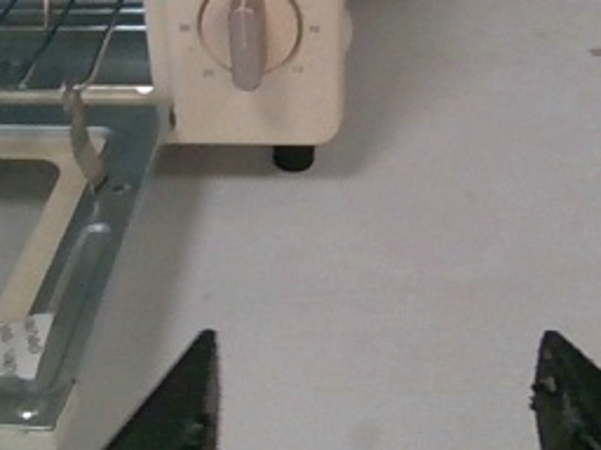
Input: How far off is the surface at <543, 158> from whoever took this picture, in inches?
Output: 16.1 inches
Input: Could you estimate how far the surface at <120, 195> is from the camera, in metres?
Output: 0.314 metres
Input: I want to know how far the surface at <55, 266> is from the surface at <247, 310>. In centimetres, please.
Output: 7.4 centimetres
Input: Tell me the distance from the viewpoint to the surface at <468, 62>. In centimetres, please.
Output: 47.9 centimetres
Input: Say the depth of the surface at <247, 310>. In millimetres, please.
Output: 330 millimetres
